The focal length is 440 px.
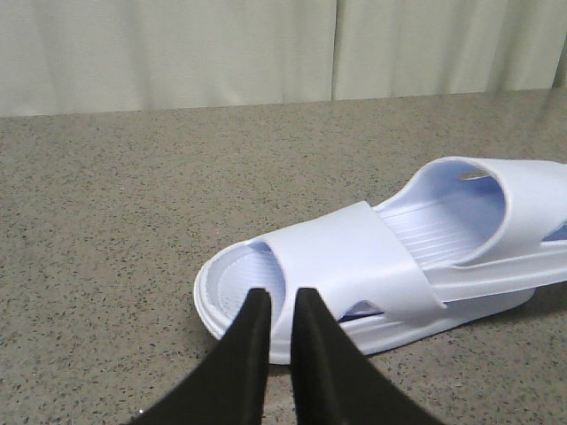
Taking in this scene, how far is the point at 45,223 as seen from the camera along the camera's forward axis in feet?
1.157

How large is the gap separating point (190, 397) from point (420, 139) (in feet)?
1.651

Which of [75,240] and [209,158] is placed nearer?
[75,240]

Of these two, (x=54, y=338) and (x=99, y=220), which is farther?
(x=99, y=220)

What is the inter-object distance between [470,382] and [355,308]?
79 millimetres

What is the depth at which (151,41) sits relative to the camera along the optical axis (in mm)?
517

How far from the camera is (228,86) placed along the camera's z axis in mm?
568

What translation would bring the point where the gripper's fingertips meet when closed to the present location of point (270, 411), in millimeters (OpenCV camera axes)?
(-7, 80, 115)

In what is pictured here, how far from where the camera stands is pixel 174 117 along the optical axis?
542 mm

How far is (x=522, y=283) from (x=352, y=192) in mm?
190

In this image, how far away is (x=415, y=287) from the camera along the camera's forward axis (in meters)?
0.246

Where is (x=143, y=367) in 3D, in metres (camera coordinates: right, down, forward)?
(-0.080, 0.097, 0.249)

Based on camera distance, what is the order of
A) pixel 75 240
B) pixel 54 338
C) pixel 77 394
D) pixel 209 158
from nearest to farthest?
pixel 77 394, pixel 54 338, pixel 75 240, pixel 209 158

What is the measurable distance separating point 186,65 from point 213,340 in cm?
37.9

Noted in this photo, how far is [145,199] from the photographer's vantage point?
1.276 feet

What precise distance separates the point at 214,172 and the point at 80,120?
7.89 inches

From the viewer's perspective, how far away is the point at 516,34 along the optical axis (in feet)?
2.139

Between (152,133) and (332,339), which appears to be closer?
(332,339)

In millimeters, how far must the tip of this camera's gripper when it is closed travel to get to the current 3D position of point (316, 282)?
133

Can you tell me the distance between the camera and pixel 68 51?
495 millimetres

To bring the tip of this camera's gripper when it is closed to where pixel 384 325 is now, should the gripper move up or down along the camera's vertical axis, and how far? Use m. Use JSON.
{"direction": "down", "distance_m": 0.041}

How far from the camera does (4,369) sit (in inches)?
9.54

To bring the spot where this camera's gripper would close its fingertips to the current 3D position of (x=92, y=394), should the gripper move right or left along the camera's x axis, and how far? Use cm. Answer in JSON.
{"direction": "left", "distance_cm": 10.1}

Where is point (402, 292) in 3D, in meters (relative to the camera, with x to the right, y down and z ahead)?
(0.066, 0.055, 0.245)

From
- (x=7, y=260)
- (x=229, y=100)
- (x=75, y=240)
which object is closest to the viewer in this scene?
(x=7, y=260)

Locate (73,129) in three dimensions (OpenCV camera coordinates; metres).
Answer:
(-0.237, -0.074, 0.497)

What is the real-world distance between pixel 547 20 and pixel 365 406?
749 mm
